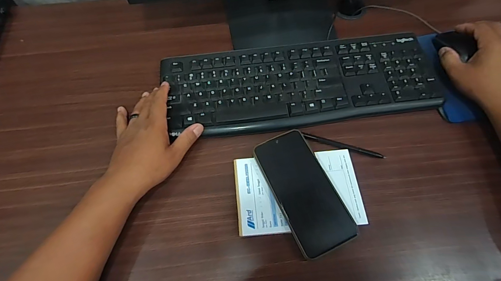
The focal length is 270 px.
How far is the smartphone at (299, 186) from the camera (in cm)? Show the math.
Opposite edges: (275, 136), (335, 248)
Physical size across the line of sight ≈ 17.1 cm
Size in pixels = sqrt((335 - 275)^2 + (248 - 136)^2) = 127 px
Distance = focal length * physical size / size in pixels = 270 * 17.1 / 127 = 36.4 cm
